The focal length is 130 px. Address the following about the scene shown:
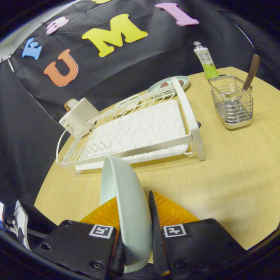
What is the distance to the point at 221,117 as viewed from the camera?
0.253m

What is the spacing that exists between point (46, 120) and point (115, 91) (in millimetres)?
763

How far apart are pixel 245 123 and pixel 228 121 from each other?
0.156 feet

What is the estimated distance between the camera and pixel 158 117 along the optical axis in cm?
40.5

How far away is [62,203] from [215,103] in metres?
0.612

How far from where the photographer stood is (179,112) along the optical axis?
0.370 m

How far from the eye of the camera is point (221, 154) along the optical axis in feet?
0.691

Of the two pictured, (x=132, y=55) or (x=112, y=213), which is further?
(x=132, y=55)

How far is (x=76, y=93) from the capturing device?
2.688 feet

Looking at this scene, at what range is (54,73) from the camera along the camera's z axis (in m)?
0.664

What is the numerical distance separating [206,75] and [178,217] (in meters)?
0.587

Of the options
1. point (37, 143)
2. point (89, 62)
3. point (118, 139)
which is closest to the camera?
point (118, 139)

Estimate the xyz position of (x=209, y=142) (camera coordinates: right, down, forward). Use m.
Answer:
(0.154, 0.007, 0.248)

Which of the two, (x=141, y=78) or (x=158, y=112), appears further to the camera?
(x=141, y=78)

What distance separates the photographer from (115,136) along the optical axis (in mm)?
442

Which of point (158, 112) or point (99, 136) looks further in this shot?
point (99, 136)

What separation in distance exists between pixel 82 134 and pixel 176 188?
0.412 m

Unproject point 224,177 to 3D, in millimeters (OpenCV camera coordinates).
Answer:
(147, 75, 172)

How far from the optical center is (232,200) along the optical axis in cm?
13.2

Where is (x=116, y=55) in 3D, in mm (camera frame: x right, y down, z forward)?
(-145, -608, 601)

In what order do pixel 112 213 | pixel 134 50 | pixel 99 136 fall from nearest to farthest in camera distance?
pixel 112 213 → pixel 99 136 → pixel 134 50

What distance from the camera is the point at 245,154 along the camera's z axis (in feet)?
0.585

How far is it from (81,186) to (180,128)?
1.198 feet
